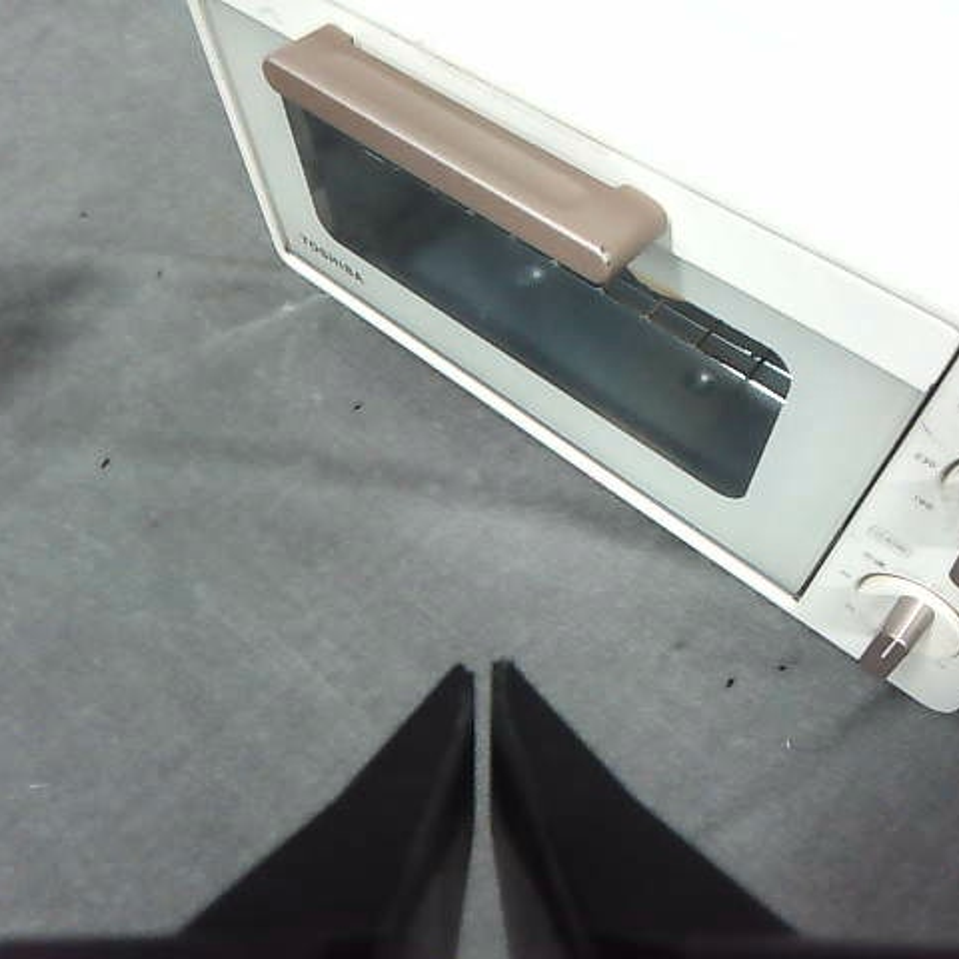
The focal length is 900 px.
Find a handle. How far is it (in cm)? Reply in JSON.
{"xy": [462, 158], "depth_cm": 25.8}
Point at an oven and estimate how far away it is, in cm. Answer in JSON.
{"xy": [782, 500], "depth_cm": 30.9}
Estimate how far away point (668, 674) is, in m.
0.374
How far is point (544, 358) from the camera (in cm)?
36.2
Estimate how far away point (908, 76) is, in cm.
23.8
